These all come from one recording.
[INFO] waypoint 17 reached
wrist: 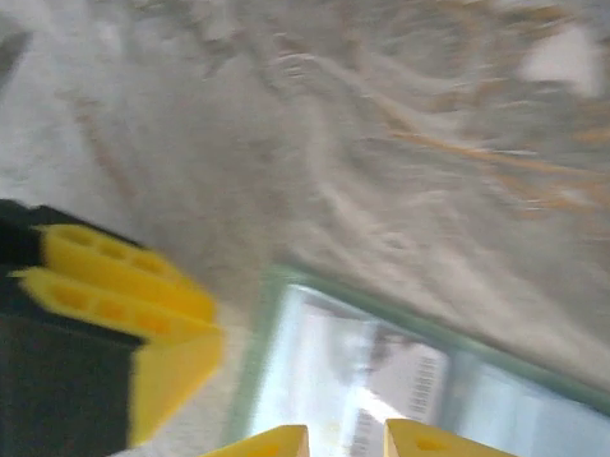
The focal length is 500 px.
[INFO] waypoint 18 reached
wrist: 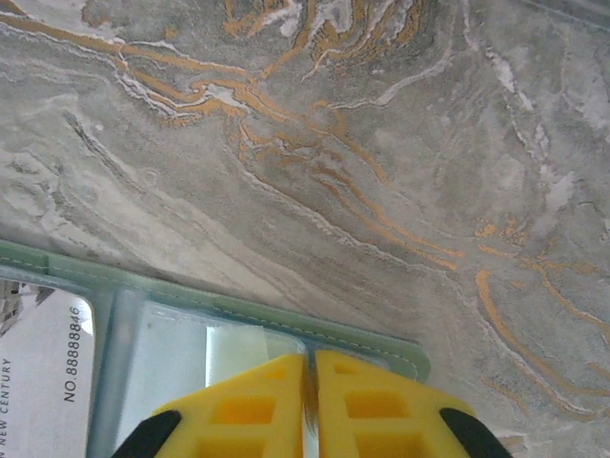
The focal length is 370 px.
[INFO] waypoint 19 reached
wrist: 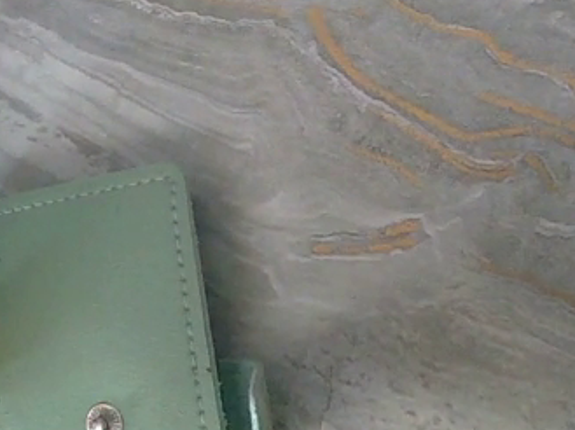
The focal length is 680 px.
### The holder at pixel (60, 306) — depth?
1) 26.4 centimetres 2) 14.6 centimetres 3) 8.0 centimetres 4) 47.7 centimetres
2

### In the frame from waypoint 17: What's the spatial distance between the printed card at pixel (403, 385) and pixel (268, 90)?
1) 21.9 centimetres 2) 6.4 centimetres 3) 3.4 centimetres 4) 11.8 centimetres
4

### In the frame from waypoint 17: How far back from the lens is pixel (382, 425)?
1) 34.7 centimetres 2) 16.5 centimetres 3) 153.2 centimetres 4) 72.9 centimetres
2

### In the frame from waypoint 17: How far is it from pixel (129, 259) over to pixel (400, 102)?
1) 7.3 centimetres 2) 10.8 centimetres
2

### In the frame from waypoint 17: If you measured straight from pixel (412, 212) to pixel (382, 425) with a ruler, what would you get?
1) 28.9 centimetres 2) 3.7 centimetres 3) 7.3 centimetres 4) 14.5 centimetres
3

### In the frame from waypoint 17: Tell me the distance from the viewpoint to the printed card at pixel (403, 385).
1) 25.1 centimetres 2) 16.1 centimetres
2

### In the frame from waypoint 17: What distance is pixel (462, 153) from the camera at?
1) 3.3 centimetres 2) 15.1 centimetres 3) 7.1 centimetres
2

